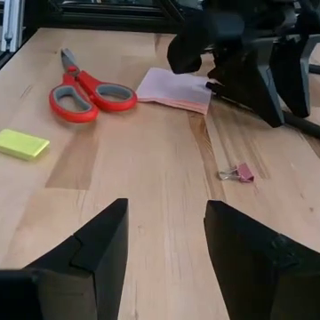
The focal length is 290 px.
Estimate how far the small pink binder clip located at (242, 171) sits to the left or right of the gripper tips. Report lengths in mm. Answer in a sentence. For the fingers to line up with the small pink binder clip located at (242, 171), the hand should shift 63 mm to the right.
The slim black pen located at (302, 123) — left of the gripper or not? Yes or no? no
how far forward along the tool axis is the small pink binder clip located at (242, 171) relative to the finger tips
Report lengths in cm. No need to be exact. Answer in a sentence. The approach depth from the fingertips to the small pink binder clip located at (242, 171) is about 10 cm.
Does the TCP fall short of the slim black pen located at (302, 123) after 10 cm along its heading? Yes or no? yes
